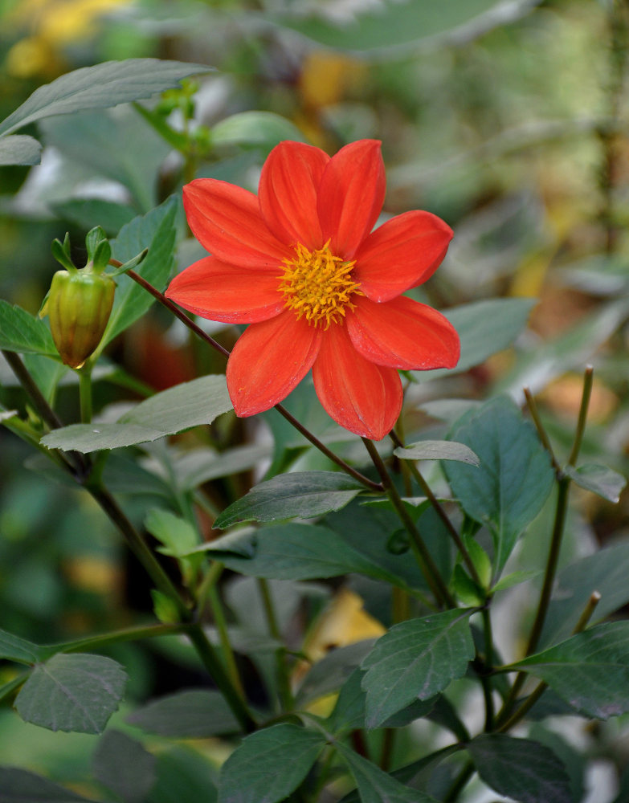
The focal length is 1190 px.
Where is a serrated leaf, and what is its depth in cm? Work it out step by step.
Position in the image: (294, 553)
Edges: (199, 547), (405, 582)
Span in the image = sqrt((405 - 199)**2 + (582 - 547)**2) = 209 px
True span ~ 5.6 cm
Depth = focal length * true span / span in the image = 1190 * 5.6 / 209 = 31.9 cm
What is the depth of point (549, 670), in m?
0.289
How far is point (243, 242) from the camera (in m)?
0.290
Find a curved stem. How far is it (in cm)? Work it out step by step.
Position in the image: (226, 353)
Edges: (112, 259), (382, 488)
Span in the image = sqrt((382 - 112)**2 + (488 - 259)**2) = 354 px
True span ~ 8.3 cm
Depth = focal length * true span / span in the image = 1190 * 8.3 / 354 = 27.9 cm
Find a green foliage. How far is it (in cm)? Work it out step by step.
Position in the image: (149, 417)
Edges: (50, 448), (226, 393)
Span in the image = sqrt((226 - 50)**2 + (448 - 393)**2) = 184 px
True span ~ 4.4 cm
Depth = focal length * true span / span in the image = 1190 * 4.4 / 184 = 28.5 cm
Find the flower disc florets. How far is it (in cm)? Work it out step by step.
Position in the image: (318, 285)
Edges: (295, 248), (341, 320)
Span in the image = sqrt((341 - 295)**2 + (320 - 248)**2) = 85 px
True span ~ 2.1 cm
Depth = focal length * true span / span in the image = 1190 * 2.1 / 85 = 29.4 cm
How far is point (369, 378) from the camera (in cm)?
28.1
